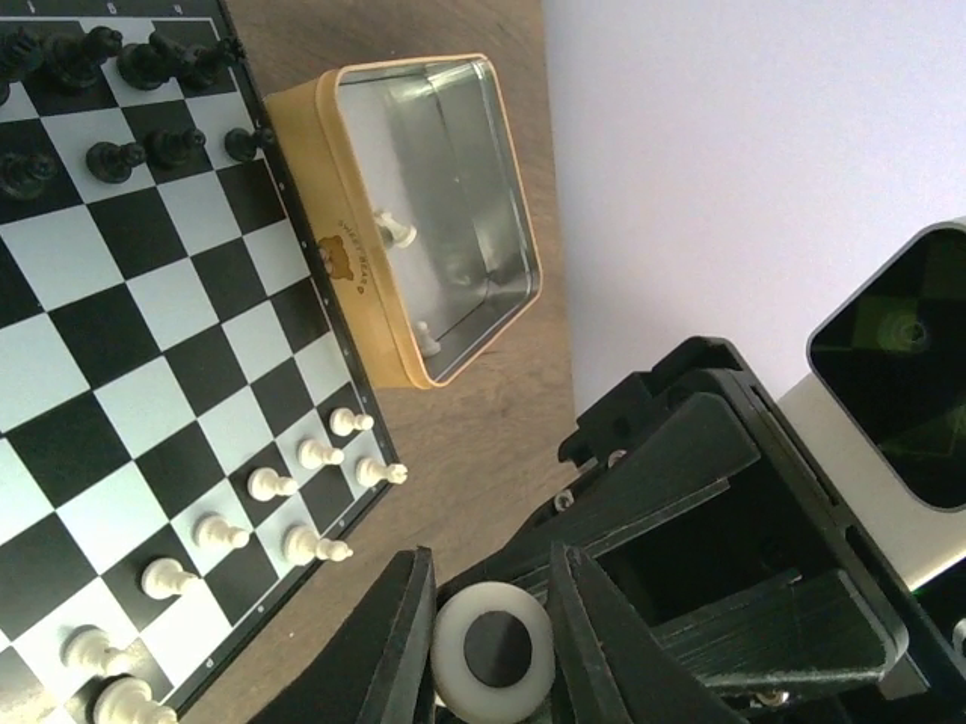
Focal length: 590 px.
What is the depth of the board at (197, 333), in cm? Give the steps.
Real size ≈ 27.0 cm
Edges: (197, 91), (197, 696)
Size in the image = 696 - 91 = 605 px
Depth = focal length · real size / size in the image = 590 · 27.0 / 605 = 26.3 cm
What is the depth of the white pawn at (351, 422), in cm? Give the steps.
Real size ≈ 2.5 cm
Edges: (329, 422), (373, 422)
Size in the image = 373 - 329 = 44 px
Depth = focal length · real size / size in the image = 590 · 2.5 / 44 = 33.5 cm
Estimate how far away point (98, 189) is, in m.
0.229
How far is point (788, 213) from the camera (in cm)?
60.5
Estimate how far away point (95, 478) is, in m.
0.224
